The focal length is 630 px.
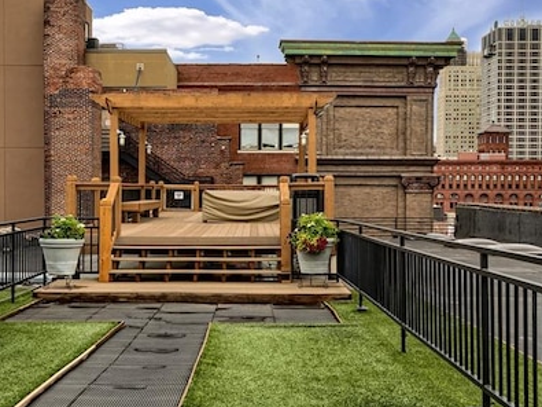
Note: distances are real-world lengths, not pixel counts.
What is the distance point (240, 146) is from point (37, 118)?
370 inches

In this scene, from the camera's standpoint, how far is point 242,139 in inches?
1205

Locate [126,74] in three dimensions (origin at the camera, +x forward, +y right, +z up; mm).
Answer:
(27379, -6317, 5625)

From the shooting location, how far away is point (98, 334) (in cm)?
758

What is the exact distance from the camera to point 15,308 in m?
9.63

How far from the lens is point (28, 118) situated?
1051 inches

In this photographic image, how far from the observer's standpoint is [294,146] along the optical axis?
101ft

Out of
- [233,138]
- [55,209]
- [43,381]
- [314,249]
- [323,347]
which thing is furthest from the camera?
[233,138]

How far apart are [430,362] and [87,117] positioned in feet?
70.3

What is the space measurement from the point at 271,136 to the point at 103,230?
65.2ft

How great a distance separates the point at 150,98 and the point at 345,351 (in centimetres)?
766

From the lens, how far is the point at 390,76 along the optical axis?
1276 inches

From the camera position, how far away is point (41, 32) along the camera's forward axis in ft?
87.4

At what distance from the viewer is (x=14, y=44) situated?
2668 cm

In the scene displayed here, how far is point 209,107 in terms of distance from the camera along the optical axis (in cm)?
1366

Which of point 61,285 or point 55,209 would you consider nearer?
point 61,285

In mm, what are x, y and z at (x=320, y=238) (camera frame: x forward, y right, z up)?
(10258, 787, -558)

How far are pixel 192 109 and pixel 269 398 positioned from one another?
9.64m

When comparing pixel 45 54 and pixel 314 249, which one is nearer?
pixel 314 249

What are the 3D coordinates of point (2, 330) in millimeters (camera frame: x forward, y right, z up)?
(7808, -3347, -1579)

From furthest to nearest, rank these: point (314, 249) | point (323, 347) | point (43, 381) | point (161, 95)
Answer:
point (161, 95) > point (314, 249) > point (323, 347) > point (43, 381)

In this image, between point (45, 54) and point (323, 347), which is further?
point (45, 54)

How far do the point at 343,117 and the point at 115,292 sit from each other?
78.6ft
